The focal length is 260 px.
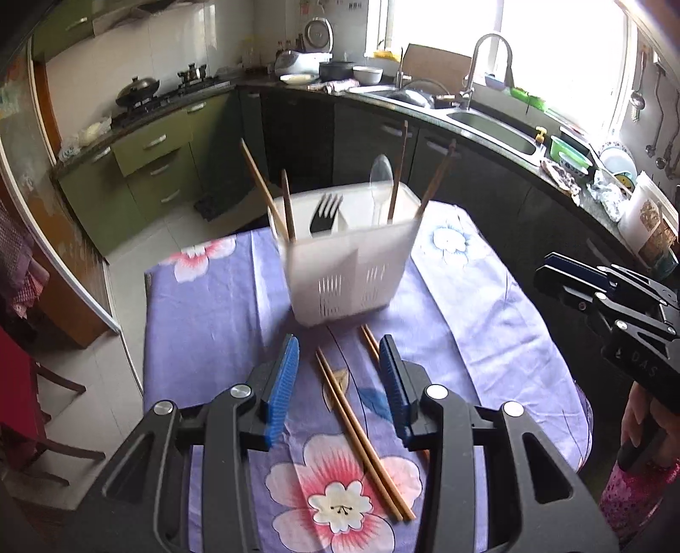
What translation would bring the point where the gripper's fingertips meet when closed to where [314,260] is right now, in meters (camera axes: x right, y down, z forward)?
(-0.021, -0.051, 0.105)

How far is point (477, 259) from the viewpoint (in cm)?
42.0

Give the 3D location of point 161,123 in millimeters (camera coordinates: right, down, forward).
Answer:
(-969, -851, 1009)

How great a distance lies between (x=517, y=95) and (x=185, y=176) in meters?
1.96

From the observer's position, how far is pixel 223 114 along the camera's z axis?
1.32 metres

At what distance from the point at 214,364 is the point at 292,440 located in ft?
0.45

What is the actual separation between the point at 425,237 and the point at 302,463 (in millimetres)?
402

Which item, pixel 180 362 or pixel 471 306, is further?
pixel 471 306

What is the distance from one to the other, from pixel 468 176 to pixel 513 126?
560mm

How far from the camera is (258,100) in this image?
1.22 metres

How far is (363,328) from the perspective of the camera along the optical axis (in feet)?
1.10

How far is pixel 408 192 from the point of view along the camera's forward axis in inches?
10.26

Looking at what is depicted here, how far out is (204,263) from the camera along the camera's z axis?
0.40 metres

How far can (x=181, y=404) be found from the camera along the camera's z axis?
258 millimetres

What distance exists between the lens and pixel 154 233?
150.3 centimetres

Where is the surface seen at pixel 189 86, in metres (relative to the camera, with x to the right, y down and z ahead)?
(-1.013, -1.311, 1.208)

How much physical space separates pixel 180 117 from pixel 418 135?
1279mm

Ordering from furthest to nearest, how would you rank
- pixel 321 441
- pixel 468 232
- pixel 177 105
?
pixel 177 105
pixel 468 232
pixel 321 441

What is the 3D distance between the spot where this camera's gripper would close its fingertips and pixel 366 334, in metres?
0.20

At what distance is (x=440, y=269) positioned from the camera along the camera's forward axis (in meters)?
0.41

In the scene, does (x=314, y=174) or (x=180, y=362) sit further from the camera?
(x=314, y=174)

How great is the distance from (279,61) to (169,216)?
1.26m

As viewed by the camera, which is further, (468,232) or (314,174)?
(314,174)

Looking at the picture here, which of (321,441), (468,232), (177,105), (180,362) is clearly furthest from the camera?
(177,105)

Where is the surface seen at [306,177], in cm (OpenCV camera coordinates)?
(-17.6, -57.0, 139.0)

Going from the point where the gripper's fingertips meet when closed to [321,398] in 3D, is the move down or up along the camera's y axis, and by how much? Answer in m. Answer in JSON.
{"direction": "down", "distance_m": 0.103}

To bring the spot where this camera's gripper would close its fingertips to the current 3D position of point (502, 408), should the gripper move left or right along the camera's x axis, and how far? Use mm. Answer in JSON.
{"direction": "right", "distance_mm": 54}
